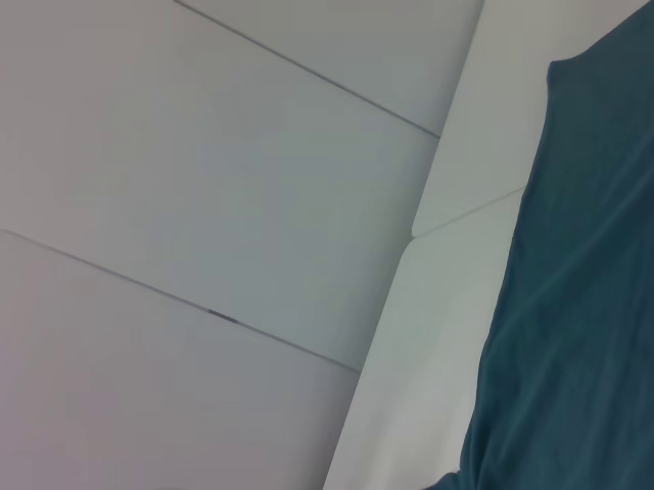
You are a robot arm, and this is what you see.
the surface at <600, 298> distance from viewpoint (cm):
46.0
farther from camera (the surface at <464, 137> vs the surface at <544, 133>):
surface at <464, 137>
3D dist the surface at <230, 360> to the surface at <322, 455> (cm):
19.5
camera-to-surface at <311, 218> distance (cm):
93.6
